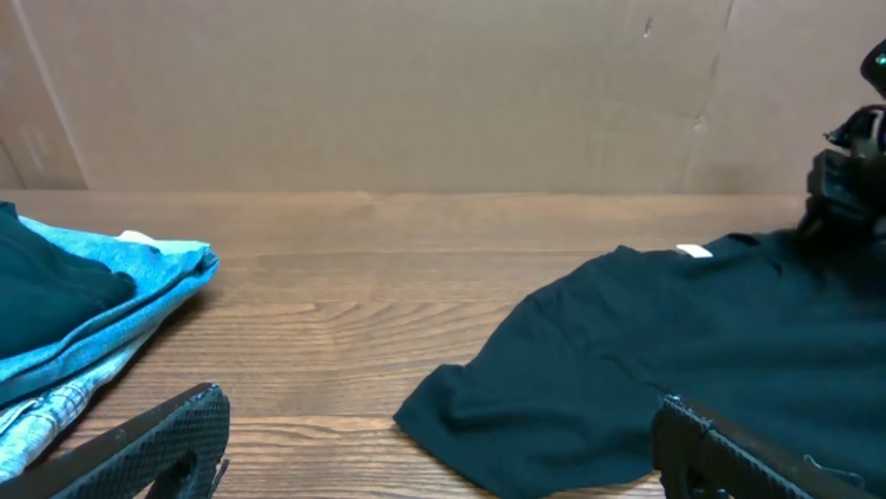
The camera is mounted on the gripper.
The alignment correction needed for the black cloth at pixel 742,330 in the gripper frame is 9.9 in right and 6.0 in down.
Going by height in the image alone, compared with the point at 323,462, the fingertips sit higher.
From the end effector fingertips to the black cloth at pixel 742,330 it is 14.9 in.
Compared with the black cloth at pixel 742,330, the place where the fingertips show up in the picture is lower.
